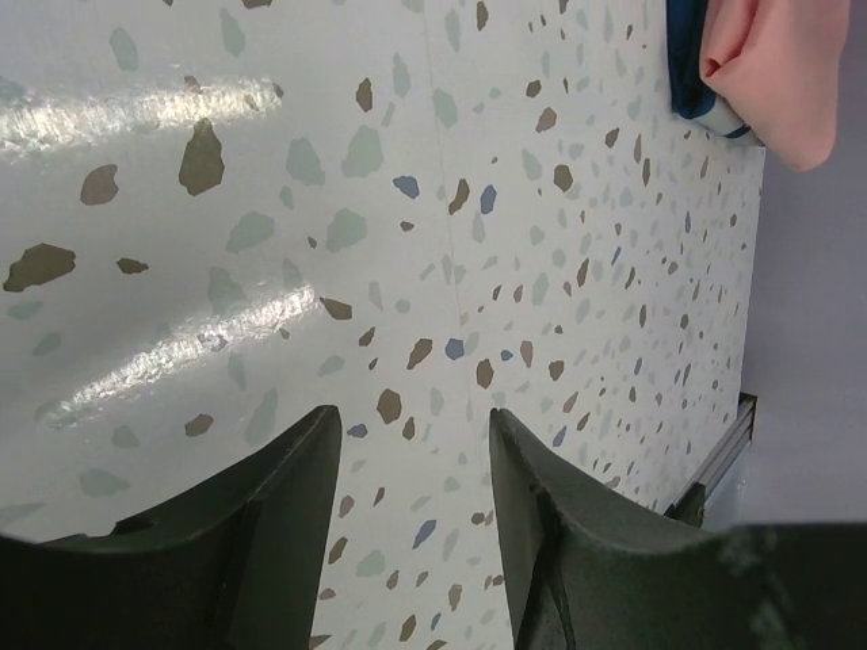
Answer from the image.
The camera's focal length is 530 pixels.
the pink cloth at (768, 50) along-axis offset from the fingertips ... 29.8cm.
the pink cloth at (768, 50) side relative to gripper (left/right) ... Right.
